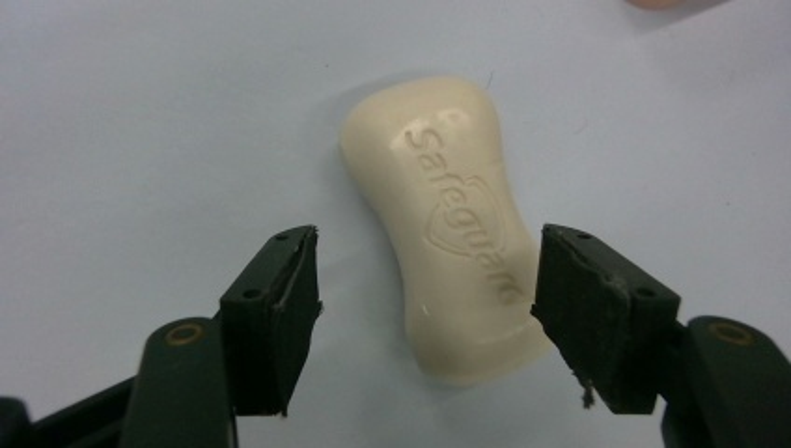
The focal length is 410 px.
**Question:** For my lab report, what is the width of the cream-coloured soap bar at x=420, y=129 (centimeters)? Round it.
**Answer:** 4cm

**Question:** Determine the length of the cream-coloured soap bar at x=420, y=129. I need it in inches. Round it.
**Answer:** 4in

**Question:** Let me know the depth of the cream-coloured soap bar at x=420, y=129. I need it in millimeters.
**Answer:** 121mm

